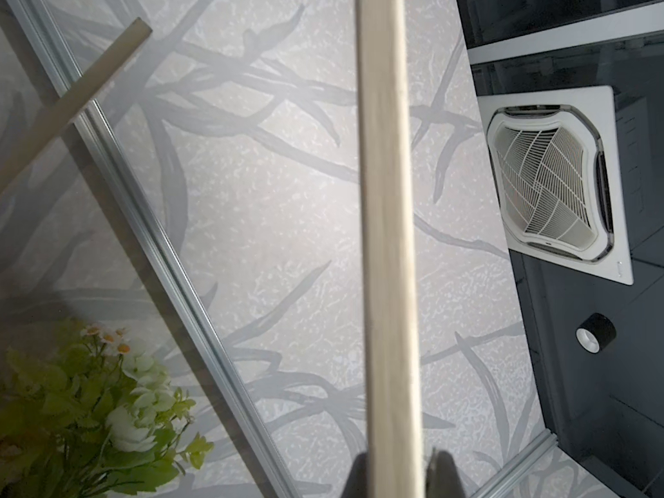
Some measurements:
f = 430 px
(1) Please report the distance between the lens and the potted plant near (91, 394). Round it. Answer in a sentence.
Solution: The potted plant near (91, 394) sits about 19 in away.
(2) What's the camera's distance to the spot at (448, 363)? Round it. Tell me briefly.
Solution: 34 in from the camera.
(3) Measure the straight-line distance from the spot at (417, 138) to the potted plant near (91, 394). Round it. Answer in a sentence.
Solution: The distance is about 21 in.
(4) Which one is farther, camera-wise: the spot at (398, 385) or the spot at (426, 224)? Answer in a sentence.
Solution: The spot at (426, 224) lies farther out.
